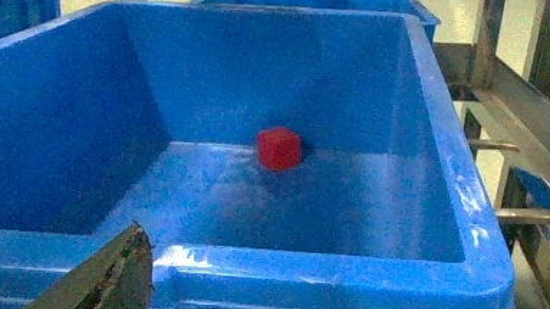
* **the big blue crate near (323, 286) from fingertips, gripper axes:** Left: 0.6 inches, down: 3.0 inches, forward: 2.4 inches
